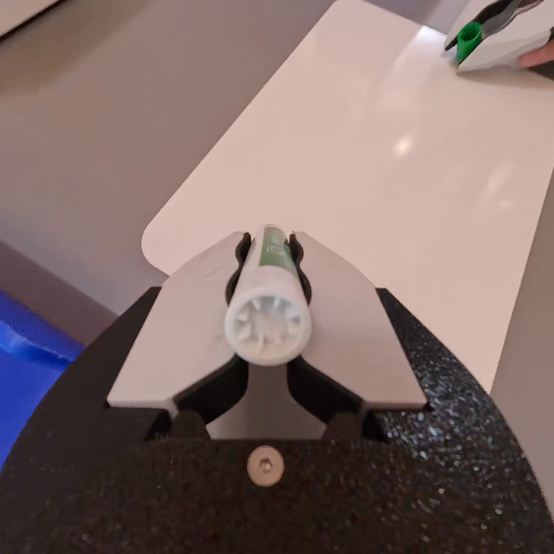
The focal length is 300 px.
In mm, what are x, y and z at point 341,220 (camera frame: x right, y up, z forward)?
(44, 41, 208)

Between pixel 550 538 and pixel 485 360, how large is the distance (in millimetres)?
164

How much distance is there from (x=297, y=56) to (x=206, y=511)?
1.010 ft

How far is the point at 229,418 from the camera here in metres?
0.167

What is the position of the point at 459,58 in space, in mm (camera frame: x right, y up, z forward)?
(156, 189, 251)

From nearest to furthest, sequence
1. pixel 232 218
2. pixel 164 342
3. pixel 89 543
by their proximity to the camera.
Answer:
pixel 89 543
pixel 164 342
pixel 232 218

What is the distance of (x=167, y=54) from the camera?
0.240 m

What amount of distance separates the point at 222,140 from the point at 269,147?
1.42 inches

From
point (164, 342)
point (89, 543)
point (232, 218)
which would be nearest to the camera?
point (89, 543)

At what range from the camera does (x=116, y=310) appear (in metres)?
0.178

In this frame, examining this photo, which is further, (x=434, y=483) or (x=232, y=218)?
(x=232, y=218)

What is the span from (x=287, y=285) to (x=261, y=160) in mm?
177

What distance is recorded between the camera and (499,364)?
189 millimetres

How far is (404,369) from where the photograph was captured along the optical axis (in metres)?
0.071

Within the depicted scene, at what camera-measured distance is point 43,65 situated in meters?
0.226

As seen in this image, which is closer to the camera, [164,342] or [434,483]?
[434,483]

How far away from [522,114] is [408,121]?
10.1 cm

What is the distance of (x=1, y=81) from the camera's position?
0.219 metres

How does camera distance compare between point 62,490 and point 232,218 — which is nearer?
point 62,490

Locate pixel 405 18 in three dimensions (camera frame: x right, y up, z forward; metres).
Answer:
(0.123, 0.251, 0.278)

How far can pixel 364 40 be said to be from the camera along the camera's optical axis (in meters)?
0.262

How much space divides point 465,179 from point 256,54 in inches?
7.93

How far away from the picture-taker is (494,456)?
57 millimetres
